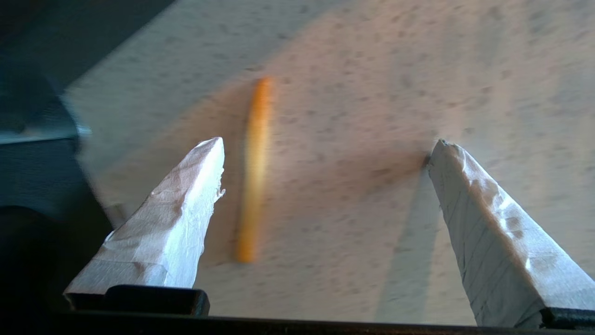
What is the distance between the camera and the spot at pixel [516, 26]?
Around 9.9 centimeters

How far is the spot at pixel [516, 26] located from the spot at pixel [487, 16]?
Around 1.2 centimeters

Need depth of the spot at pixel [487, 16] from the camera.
Around 9.7 centimeters

